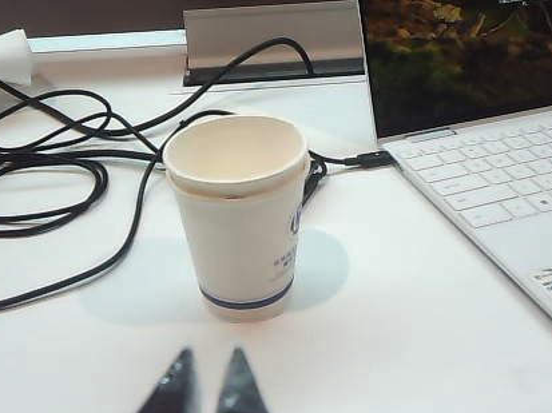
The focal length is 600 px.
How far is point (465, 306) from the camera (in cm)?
32.9
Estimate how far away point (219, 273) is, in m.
0.308
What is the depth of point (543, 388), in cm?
28.1
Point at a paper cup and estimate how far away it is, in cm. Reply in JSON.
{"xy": [237, 167], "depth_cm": 33.9}
